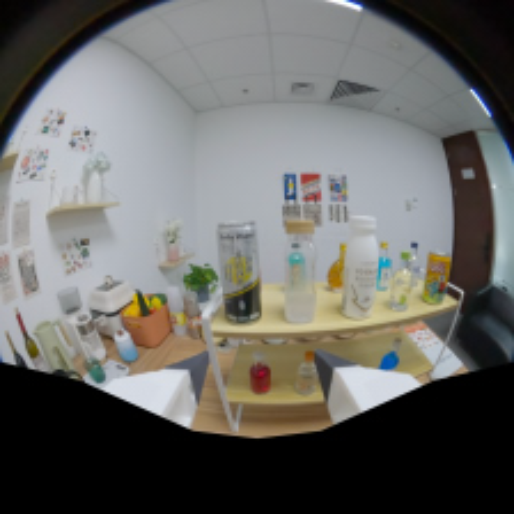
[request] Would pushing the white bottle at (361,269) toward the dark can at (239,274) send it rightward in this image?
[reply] No.
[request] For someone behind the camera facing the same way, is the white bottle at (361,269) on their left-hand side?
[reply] No.
